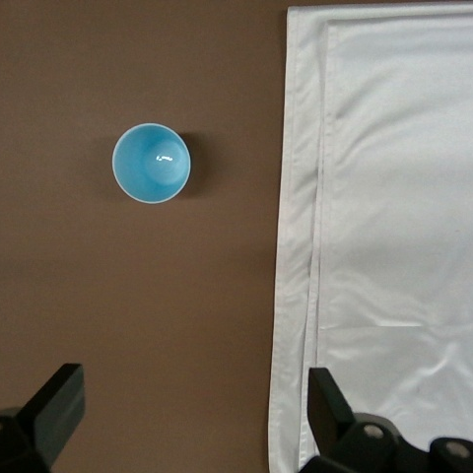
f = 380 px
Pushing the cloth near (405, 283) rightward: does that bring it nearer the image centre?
No.
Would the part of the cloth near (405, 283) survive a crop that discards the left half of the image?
Yes.
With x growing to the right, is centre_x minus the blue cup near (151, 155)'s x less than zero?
No.
